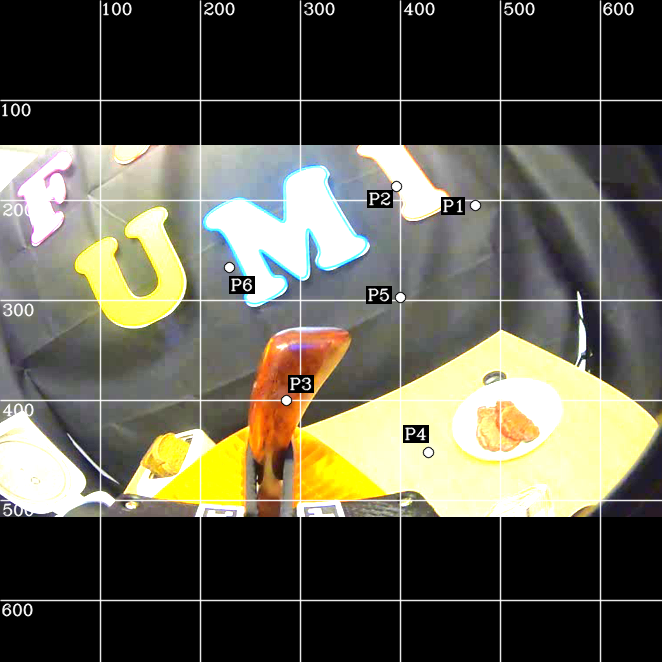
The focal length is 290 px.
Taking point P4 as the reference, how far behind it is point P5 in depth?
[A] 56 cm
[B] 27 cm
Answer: [B] 27 cm
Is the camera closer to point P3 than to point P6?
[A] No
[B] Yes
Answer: [B] Yes
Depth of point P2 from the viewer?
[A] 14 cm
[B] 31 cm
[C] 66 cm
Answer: [C] 66 cm
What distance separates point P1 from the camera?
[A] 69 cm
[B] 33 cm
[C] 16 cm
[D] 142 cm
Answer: [A] 69 cm
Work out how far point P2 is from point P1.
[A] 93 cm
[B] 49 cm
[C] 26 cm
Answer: [C] 26 cm
